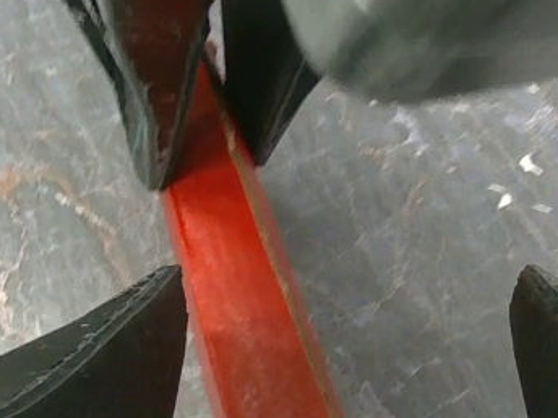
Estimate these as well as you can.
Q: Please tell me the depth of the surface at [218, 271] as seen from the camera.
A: Around 17.5 centimetres.
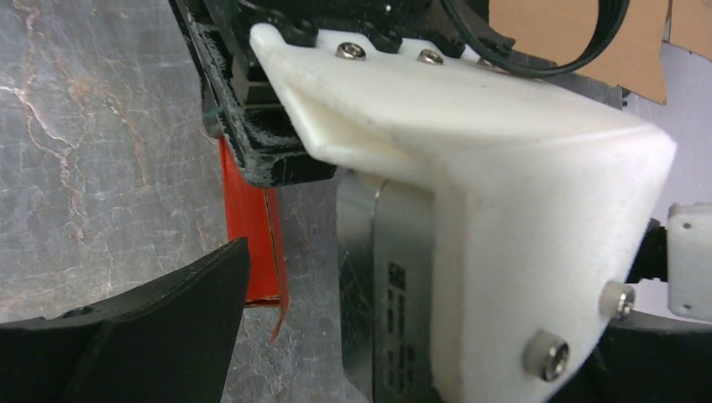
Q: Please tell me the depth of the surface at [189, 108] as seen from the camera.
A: Around 24.0 centimetres.
